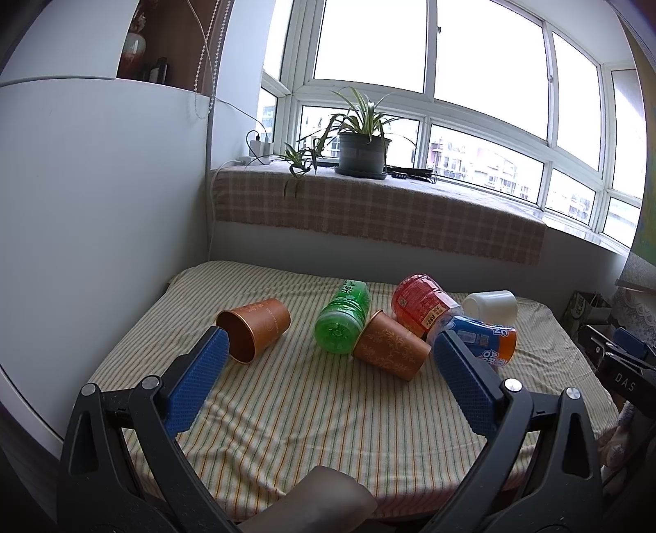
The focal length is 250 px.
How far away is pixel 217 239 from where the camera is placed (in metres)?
0.63

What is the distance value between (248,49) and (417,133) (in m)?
0.93

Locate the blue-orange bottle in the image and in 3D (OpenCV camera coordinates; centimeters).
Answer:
(481, 340), at (20.9, 11.0, 28.7)

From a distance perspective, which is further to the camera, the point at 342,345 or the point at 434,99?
the point at 434,99

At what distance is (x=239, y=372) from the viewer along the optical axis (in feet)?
0.88

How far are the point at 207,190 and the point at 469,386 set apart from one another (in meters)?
0.66

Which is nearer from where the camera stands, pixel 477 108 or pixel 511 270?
pixel 511 270

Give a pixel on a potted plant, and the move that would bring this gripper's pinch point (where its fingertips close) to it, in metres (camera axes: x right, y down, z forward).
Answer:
[363,147], offset (0.087, -0.320, 0.465)

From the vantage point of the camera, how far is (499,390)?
0.06 m

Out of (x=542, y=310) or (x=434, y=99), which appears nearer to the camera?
(x=542, y=310)

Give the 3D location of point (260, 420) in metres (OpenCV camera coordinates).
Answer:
(-0.071, 0.166, 0.217)

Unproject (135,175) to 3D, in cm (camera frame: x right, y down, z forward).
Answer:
(-34.4, -14.9, 33.2)

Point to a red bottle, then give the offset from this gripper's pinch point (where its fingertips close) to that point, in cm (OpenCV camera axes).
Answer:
(422, 306), offset (13.3, 3.2, 20.7)

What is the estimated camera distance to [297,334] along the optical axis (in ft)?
1.16

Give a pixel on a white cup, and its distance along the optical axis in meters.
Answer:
[491,306], 0.348 meters

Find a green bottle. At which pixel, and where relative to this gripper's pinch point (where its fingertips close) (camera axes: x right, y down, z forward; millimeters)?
(343, 320), offset (18, 40, 172)

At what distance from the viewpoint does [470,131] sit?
1075 mm

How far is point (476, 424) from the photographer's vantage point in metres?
0.06

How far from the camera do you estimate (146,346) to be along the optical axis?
0.882 ft

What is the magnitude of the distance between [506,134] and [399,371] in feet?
4.77

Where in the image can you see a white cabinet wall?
[103,229]

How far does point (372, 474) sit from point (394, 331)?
0.17 metres

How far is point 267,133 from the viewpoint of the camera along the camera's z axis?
41.75 inches
